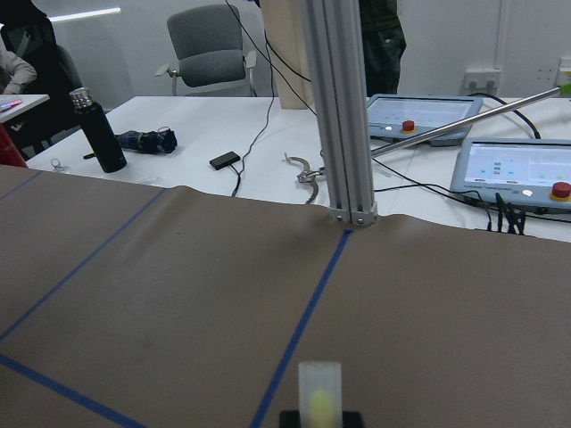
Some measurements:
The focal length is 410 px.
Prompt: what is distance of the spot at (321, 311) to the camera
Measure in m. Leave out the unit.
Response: 0.507

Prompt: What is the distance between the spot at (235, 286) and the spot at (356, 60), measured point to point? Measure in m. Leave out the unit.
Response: 0.331

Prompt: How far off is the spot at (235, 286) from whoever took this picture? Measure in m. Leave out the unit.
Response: 0.569

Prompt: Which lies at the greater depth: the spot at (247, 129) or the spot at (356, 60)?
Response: spot at (247, 129)

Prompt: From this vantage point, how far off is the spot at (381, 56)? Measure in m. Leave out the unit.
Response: 1.458

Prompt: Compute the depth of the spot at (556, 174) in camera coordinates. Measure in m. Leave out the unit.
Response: 0.759

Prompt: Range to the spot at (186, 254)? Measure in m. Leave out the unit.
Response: 0.646

